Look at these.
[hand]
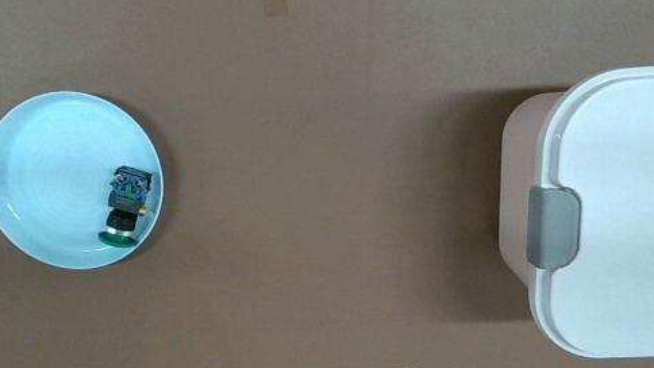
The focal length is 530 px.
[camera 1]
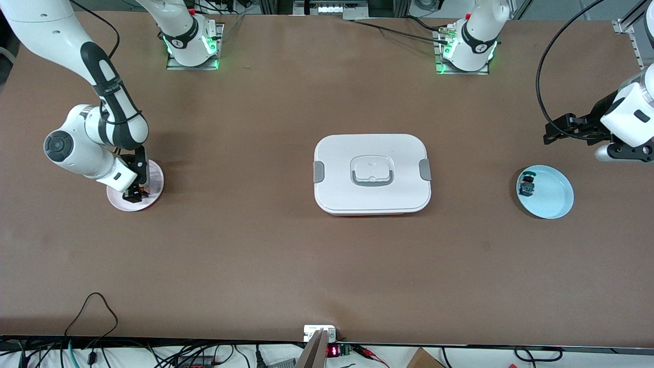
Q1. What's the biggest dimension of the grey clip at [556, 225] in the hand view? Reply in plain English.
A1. Lengthwise, the grey clip at [556, 225] in the hand view comes in at around 67 millimetres.

